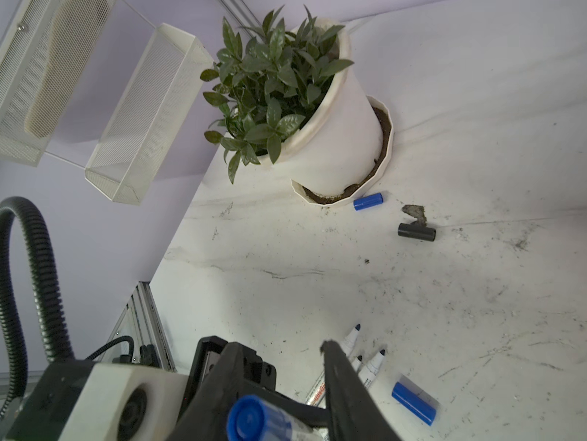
Input: Estimate the distance that separates the surface at <506, 25> and the surface at <511, 211>. Use m.
Output: The direct distance between the surface at <506, 25> and the surface at <511, 211> works out to 0.204 m.
Input: Estimate the distance that separates the surface at <145, 387> and the surface at <369, 46>. Use m.
Output: The direct distance between the surface at <145, 387> and the surface at <369, 46> works out to 0.486 m.
Input: Estimate the distance that separates the surface at <358, 180> and the surface at <65, 53>. Use m.
Output: The direct distance between the surface at <358, 180> and the surface at <65, 53> works out to 0.469 m.
Input: I'm checking: the surface at <145, 387> further than 0.22 m from the camera? (yes/no)
Output: No
Input: Along the viewing direction, how far away is the surface at <358, 180>? Use m.
Output: The surface at <358, 180> appears at a camera distance of 0.329 m.
Input: I'd like the distance from the camera to the surface at <469, 175>. Use m.
Output: The z-distance from the camera to the surface at <469, 175> is 0.264 m.
